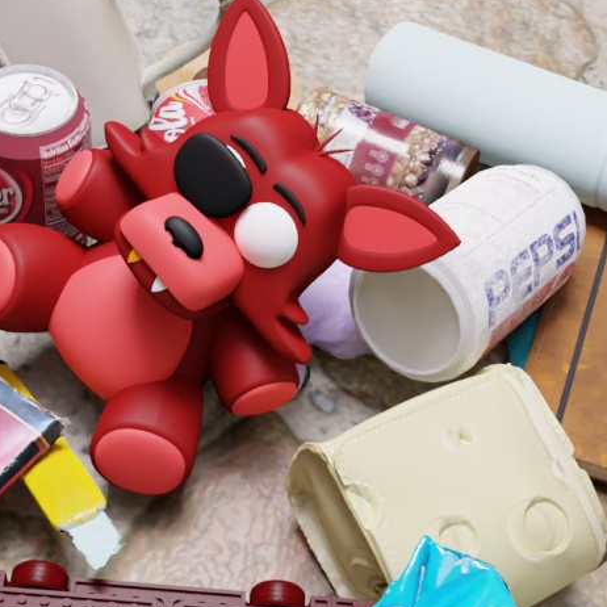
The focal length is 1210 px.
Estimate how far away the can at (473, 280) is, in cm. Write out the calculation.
Edges: (373, 353), (567, 186)
Physical span: about 13.6 cm
Span in pixels = sqrt((567 - 373)^2 + (353 - 186)^2) = 256 px
Distance = focal length * physical span / span in pixels = 1210 * 13.6 / 256 = 64.3 cm
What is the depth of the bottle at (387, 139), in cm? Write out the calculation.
Edges: (297, 110), (465, 178)
Physical span: about 10.8 cm
Span in pixels = sqrt((465 - 297)^2 + (178 - 110)^2) = 181 px
Distance = focal length * physical span / span in pixels = 1210 * 10.8 / 181 = 72.2 cm
